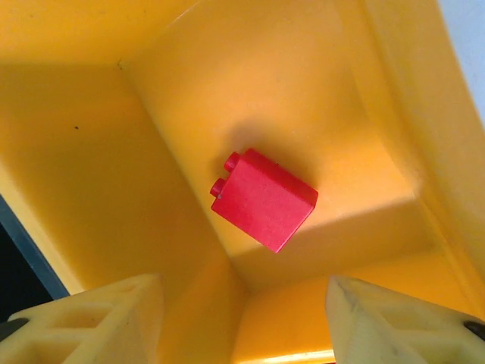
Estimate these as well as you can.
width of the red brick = 3.8 cm
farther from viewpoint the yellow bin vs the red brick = the yellow bin
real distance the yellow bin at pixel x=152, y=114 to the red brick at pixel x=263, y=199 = 7.3 cm
